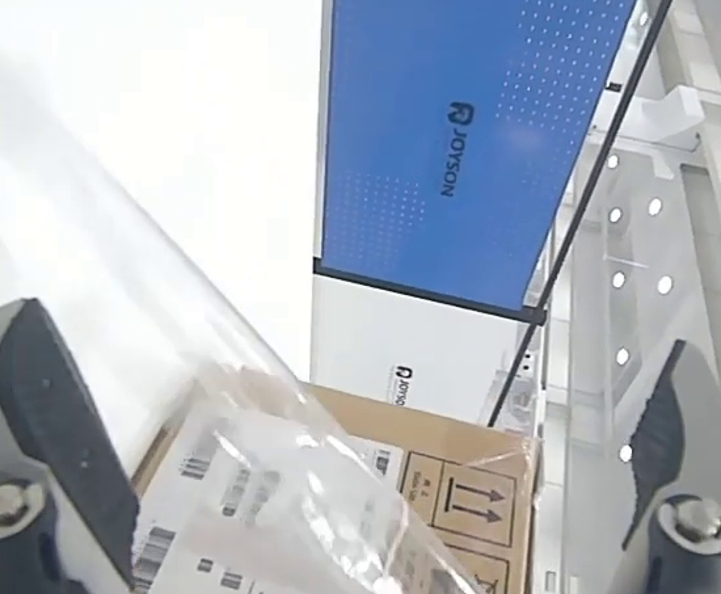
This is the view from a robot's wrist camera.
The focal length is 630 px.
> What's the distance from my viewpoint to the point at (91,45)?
0.17 metres
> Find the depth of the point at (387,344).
3.09 metres
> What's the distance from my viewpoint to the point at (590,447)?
9.15 metres
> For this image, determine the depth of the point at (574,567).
8.45 metres
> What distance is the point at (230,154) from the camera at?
0.28 metres
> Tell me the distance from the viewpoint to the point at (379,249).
2.70 metres
